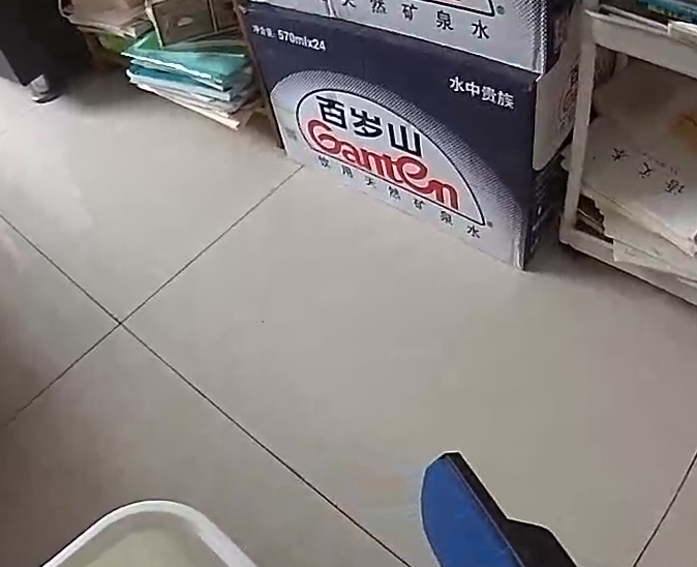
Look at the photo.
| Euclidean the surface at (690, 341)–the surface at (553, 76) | 31 cm. |
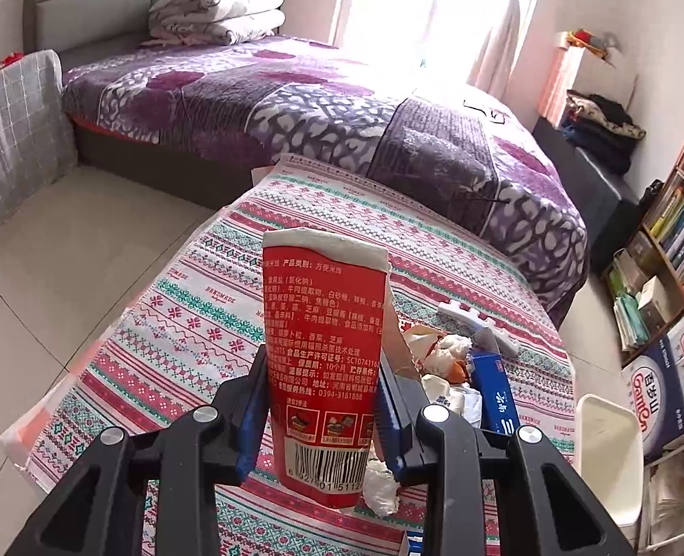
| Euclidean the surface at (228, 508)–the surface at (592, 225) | 158 cm. |
